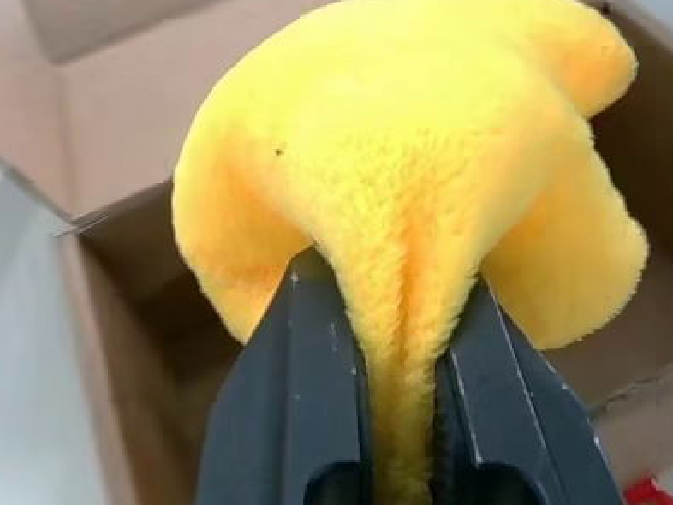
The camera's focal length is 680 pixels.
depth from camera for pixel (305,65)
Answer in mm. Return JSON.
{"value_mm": 91}

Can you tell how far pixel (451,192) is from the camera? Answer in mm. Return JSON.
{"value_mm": 73}

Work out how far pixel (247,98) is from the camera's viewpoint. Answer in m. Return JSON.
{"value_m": 0.096}

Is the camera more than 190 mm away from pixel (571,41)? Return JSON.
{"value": false}

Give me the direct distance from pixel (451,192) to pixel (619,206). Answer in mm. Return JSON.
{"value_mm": 52}

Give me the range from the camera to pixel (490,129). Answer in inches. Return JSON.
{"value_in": 2.9}

